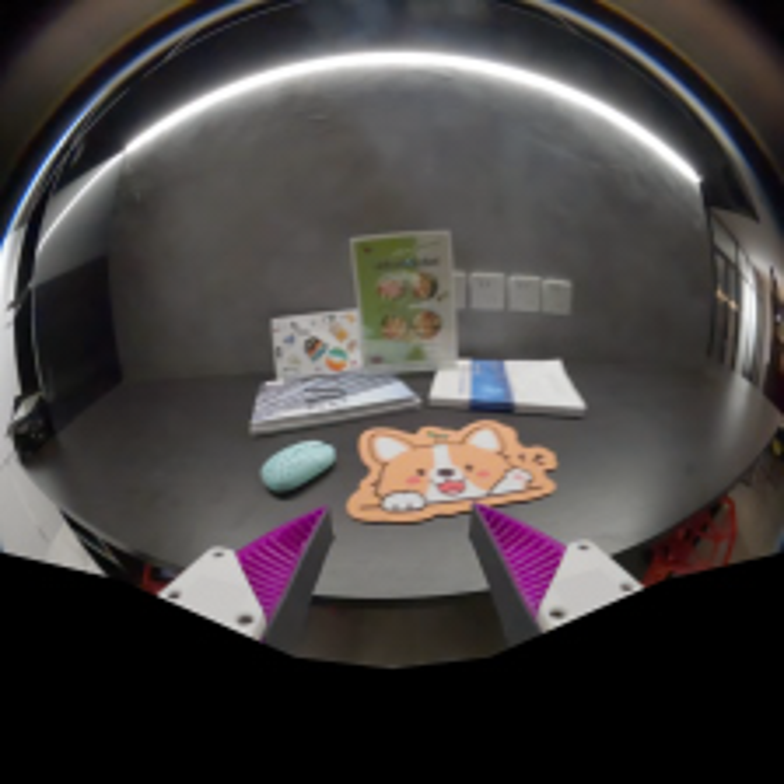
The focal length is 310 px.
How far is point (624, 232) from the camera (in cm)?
60.7
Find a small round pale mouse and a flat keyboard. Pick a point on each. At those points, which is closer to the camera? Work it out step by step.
Small round pale mouse: at (299, 463), depth ≈ 35.8 cm
Flat keyboard: at (330, 404), depth ≈ 54.8 cm
Depths: 35.8 < 54.8
Answer: small round pale mouse
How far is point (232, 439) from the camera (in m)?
0.46
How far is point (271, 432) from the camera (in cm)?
48.1
